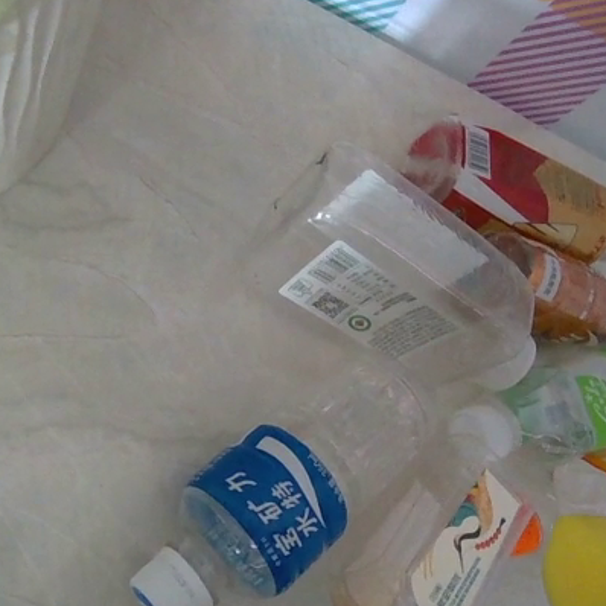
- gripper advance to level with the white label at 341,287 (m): 0.220
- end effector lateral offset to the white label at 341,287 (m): right 0.053
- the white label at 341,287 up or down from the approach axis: down
